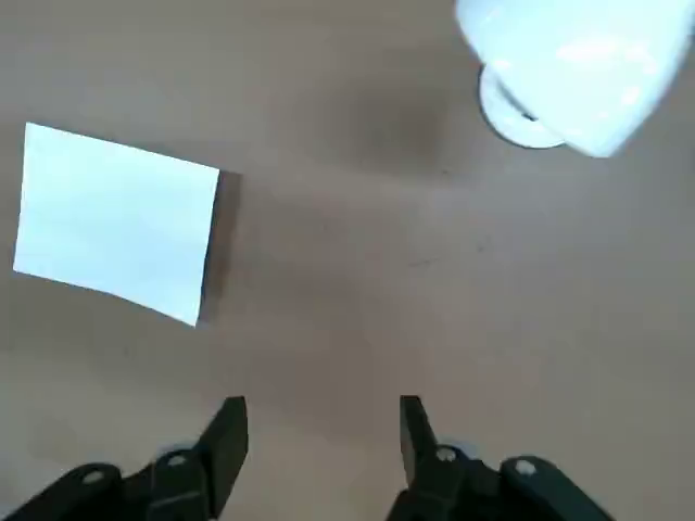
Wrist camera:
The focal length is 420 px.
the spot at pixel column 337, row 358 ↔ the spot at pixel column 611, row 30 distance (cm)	46.5
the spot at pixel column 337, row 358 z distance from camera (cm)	56.1
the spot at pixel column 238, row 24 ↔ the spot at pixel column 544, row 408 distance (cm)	61.3
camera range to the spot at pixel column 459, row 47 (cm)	48.0
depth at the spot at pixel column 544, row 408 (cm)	52.9
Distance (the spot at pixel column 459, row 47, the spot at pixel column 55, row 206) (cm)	56.8
